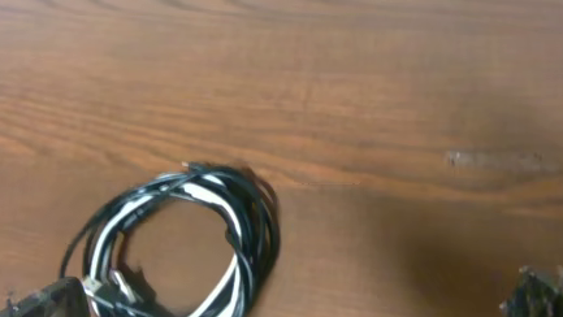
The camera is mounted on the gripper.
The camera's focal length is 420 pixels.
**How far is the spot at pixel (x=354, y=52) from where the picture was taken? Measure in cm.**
41.8 centimeters

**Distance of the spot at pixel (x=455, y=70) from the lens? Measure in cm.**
38.4 centimeters

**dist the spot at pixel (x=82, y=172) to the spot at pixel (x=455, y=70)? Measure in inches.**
14.0 inches

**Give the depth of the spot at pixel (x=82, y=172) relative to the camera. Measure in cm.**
39.4 centimeters

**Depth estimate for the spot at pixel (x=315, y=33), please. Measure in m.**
0.442 meters

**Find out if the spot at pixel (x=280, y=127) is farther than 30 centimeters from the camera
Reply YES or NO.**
YES

